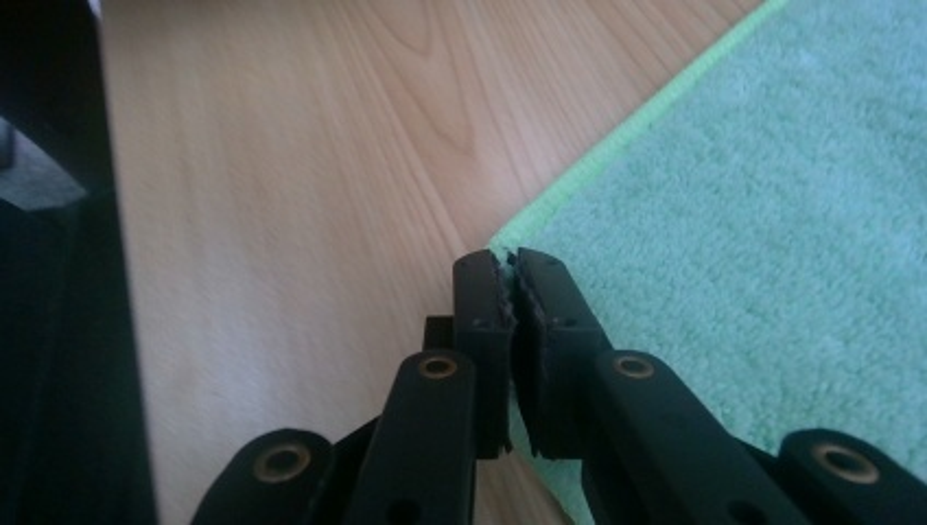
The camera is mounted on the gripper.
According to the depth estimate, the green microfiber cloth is 119 mm from the camera.
